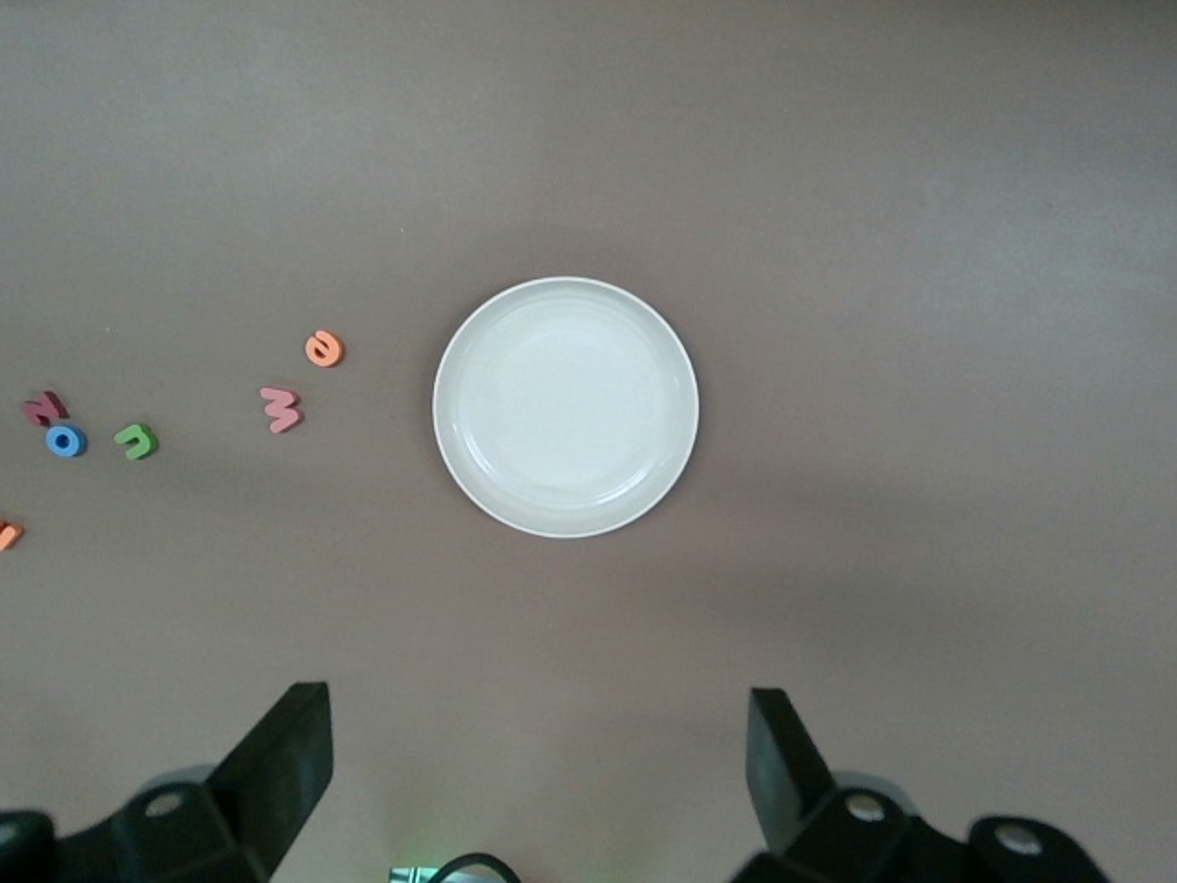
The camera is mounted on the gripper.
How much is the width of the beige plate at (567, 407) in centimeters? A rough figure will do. 20
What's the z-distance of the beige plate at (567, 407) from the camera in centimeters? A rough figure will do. 55
